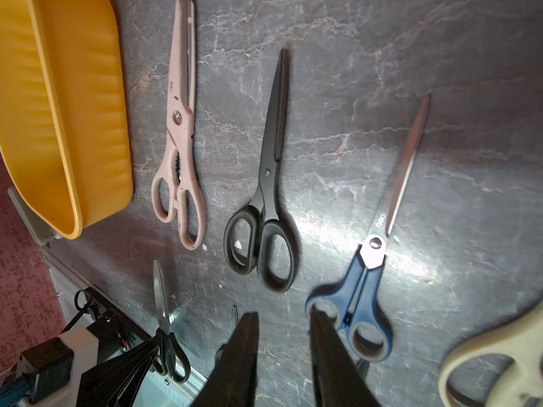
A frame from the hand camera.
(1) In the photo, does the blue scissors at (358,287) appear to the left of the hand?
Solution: no
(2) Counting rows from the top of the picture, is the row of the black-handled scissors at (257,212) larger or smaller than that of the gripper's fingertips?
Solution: smaller
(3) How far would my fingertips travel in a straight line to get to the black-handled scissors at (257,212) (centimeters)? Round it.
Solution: 11
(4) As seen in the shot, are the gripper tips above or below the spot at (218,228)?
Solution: below
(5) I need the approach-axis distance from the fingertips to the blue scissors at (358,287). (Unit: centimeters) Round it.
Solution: 6
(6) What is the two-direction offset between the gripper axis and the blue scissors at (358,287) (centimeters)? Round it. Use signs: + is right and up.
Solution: (5, -4)
